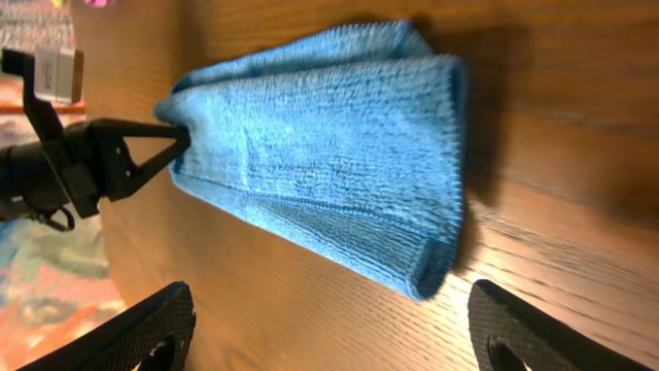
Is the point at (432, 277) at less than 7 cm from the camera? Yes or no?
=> No.
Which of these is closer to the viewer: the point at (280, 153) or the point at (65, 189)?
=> The point at (280, 153).
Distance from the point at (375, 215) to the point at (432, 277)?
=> About 3.8 cm.
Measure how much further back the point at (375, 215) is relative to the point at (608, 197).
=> About 5.5 cm.
